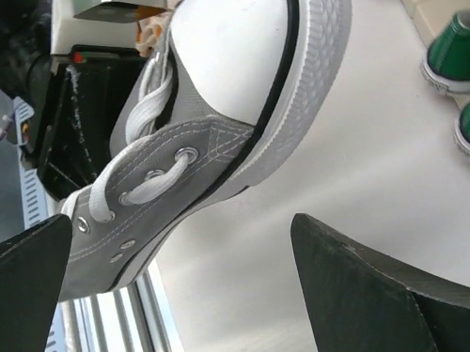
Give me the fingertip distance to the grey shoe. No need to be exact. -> 6 centimeters
